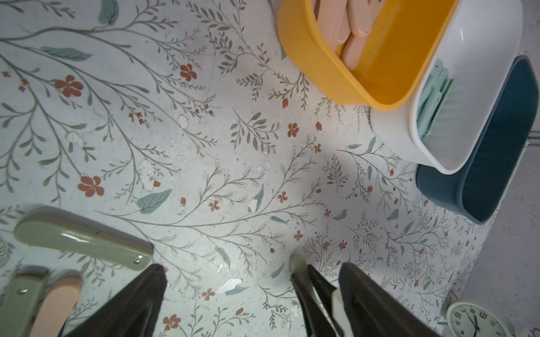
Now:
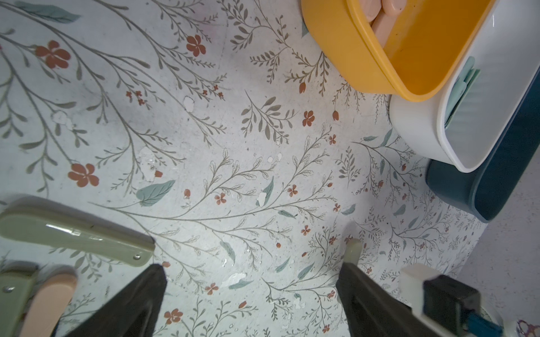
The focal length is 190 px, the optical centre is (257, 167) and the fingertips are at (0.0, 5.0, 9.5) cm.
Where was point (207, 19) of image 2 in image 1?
[197, 50]
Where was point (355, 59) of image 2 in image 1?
[327, 76]
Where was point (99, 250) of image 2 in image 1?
[103, 254]
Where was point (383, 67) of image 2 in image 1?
[351, 83]
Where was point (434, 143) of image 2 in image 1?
[412, 147]
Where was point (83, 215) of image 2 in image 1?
[89, 223]
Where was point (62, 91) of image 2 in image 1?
[75, 115]
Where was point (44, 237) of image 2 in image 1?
[54, 242]
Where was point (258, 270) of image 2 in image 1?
[253, 276]
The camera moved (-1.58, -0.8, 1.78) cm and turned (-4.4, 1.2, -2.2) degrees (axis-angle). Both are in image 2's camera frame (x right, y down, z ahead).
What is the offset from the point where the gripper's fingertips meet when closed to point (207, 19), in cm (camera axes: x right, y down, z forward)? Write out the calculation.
Same point in image 1: (197, 50)
Lens distortion: small
Without the rotation = (197, 50) rotated by (4.4, -1.2, 2.2) degrees = (194, 25)
Disparity in x = 194 - 207 = -13 px
Pixels from centre = 194 - 257 = -63 px
Depth = (focal length * move right - pixels from centre * move ahead) / disparity = (190 * (-1.58) - (-63) * 1.78) / (-13) = (-300.2 - (-112.14)) / (-13) = -188.06 / (-13) = 14.5 cm
Right of the camera ~ -3.8 cm
Down from the camera ~ -10.6 cm
From the fingertips = (right, down, depth) - fingertips = (-3.8, -10.6, 14.5) - (0.0, 5.0, 9.5) = (-3.8, -15.6, 5.0) cm
Would the fingertips close on that exact spot? no
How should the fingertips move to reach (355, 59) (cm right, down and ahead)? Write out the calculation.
Same point in image 1: (327, 76)
Lens distortion: small
Without the rotation = (327, 76) rotated by (4.4, -1.2, 2.2) degrees = (329, 61)
Disparity in x = 329 - 355 = -26 px
Pixels from centre = 329 - 257 = 72 px
Depth = (focal length * move right - pixels from centre * move ahead) / disparity = (190 * (-1.58) - 72 * 1.78) / (-26) = (-300.2 - 128.16) / (-26) = -428.36 / (-26) = 16.5 cm
Right of the camera ~ 8.6 cm
Down from the camera ~ -8.9 cm
From the fingertips = (right, down, depth) - fingertips = (8.6, -8.9, 16.5) - (0.0, 5.0, 9.5) = (8.6, -13.9, 7.0) cm
Would the fingertips close on that exact spot? no
